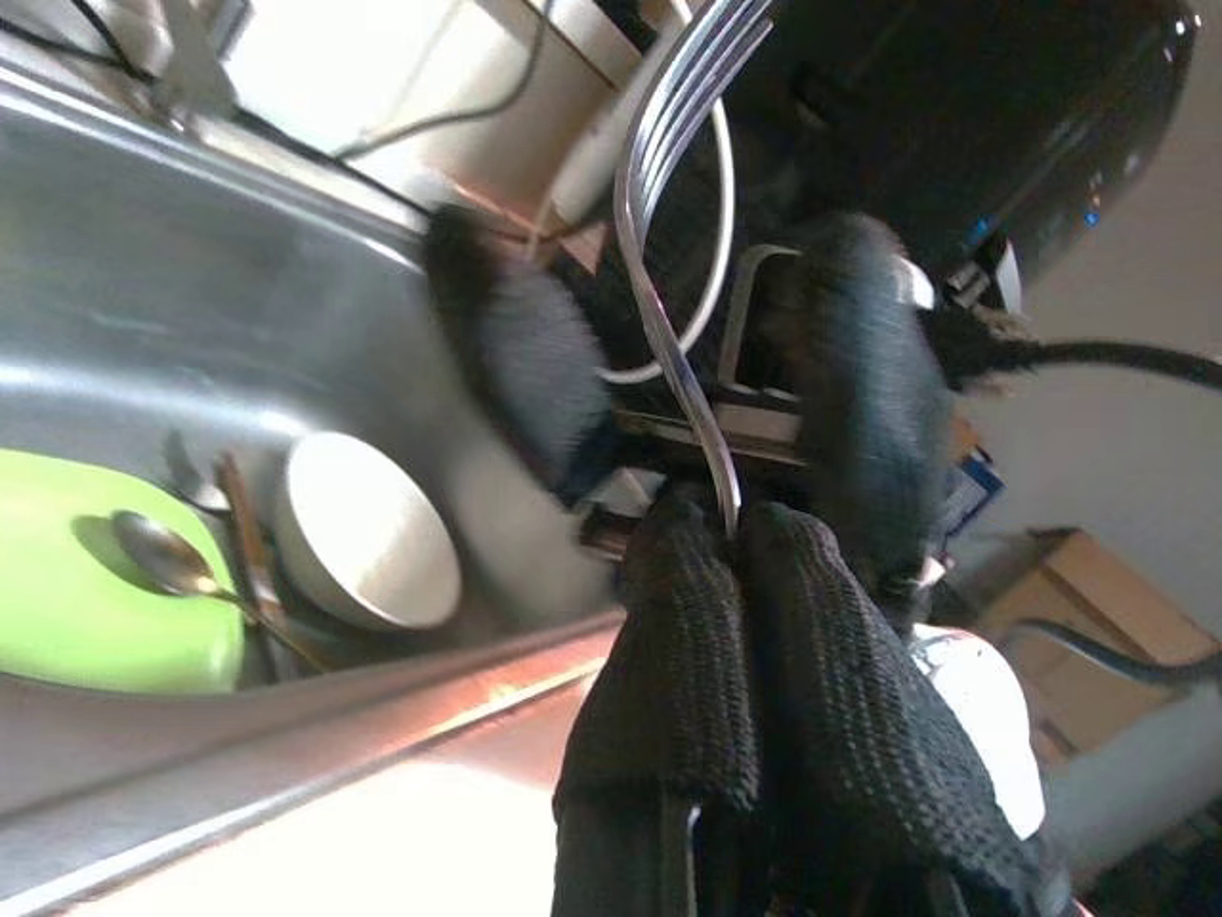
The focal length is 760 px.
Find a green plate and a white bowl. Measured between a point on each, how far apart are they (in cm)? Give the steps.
Green plate: at (83, 621), depth ≈ 38.2 cm
White bowl: at (363, 539), depth ≈ 57.0 cm
Offset in the image plane ≈ 8.3 cm
Depth offset = 57.0 - 38.2 = 18.8 cm
Straight-line distance = sqrt(offset in the image plane^2 + depth offset^2) = sqrt(8.3^2 + 18.8^2) = 20.6 cm
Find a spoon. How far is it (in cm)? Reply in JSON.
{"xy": [180, 572], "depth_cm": 43.6}
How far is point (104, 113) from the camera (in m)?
0.420
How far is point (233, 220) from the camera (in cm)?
50.5
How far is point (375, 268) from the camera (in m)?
0.589
